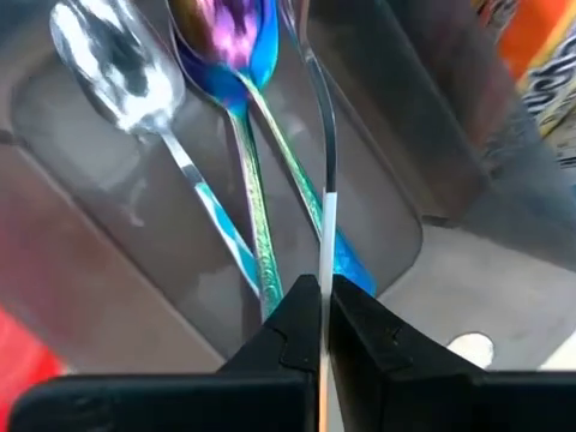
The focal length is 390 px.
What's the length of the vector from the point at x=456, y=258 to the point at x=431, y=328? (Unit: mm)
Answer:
40mm
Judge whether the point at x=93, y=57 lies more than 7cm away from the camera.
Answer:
Yes
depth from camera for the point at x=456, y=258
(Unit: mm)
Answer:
211mm
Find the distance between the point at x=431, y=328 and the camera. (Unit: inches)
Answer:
8.3in
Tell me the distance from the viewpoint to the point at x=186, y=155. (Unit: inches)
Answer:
6.4in
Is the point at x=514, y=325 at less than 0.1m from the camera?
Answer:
No
